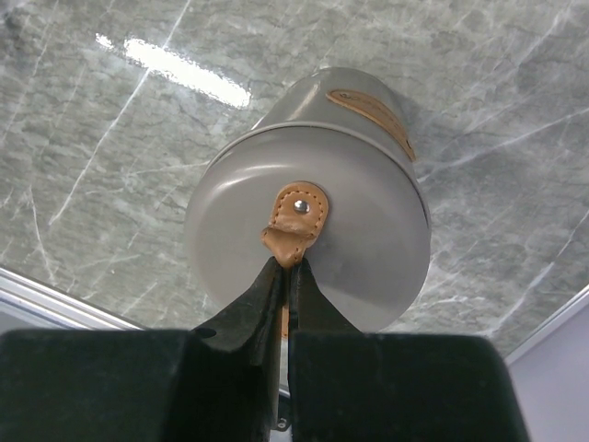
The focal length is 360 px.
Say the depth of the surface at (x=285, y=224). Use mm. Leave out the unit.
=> 131
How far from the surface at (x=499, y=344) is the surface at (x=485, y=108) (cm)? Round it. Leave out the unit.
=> 25
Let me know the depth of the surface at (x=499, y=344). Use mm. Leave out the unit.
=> 367
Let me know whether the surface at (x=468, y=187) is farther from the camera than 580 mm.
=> no
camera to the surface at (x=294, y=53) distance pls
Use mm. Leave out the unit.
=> 260
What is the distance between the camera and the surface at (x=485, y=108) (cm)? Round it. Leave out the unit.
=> 25
